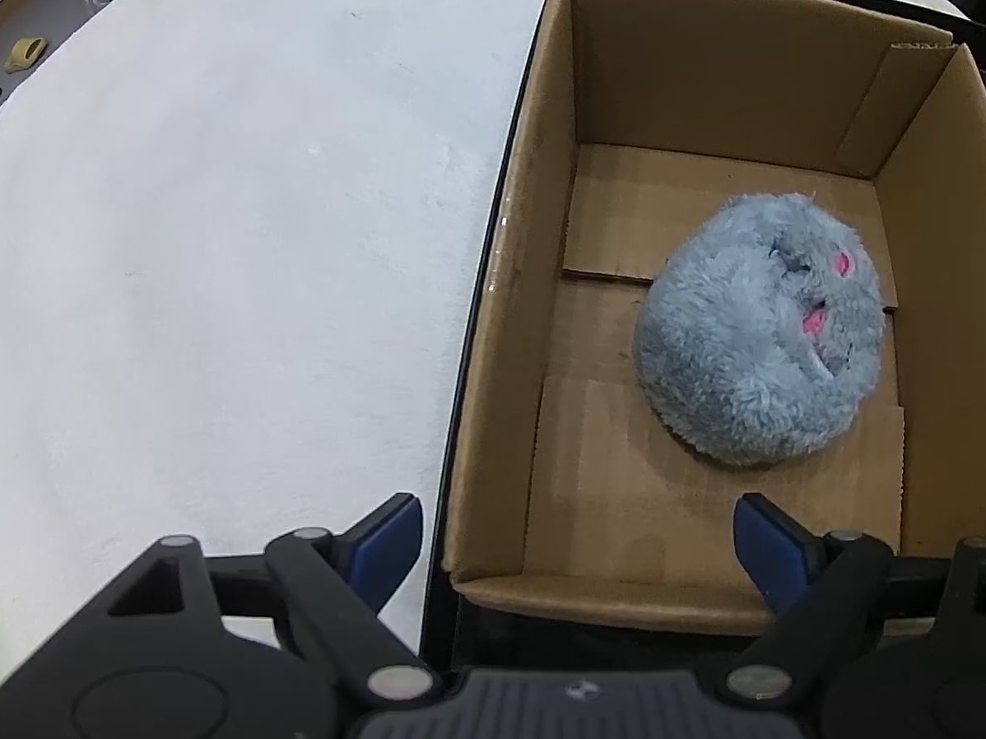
Question: If the grey furry plush swapped spots with whatever lies at the centre of the frame, would the grey furry plush head right or left?
Answer: left

Question: If the gripper is at the image centre, which way, right or left, must it move in the image to reach the grey furry plush?
Answer: right

Question: Turn this picture through a half turn: is the open cardboard box at pixel 975,270 then on the right or left of it?
Answer: left

